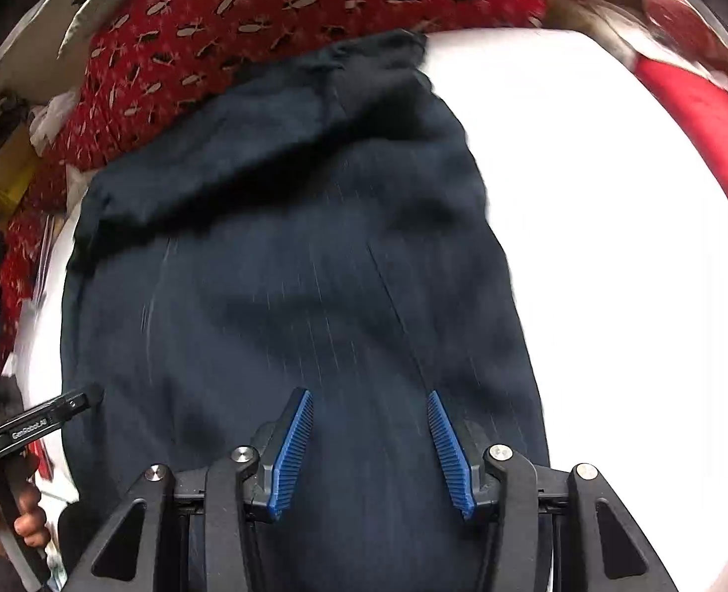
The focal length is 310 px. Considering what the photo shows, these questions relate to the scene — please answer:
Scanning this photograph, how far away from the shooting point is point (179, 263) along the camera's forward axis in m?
0.183

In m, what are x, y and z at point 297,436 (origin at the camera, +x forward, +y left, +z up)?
(0.089, 0.021, -0.045)

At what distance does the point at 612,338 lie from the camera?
0.356 ft

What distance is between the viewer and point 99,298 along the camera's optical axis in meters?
0.185

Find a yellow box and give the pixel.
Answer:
(3, 174)

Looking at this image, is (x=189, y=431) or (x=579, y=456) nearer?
(x=579, y=456)

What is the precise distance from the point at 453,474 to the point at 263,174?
0.647 ft

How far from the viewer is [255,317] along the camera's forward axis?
0.152 meters

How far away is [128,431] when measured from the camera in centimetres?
13.9

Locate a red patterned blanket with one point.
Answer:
[261, 14]

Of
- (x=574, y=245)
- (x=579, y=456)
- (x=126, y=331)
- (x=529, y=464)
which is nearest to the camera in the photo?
(x=529, y=464)

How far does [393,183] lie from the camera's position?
6.22 inches

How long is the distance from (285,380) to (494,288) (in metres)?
0.104

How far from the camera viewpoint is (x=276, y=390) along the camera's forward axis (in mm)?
132

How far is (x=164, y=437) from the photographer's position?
135mm

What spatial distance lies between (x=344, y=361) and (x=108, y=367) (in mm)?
182

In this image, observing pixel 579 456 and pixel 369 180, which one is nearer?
pixel 579 456

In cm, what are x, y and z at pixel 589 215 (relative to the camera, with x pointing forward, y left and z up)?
(13.0, -12.3, 4.6)

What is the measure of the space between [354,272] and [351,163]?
7.3cm
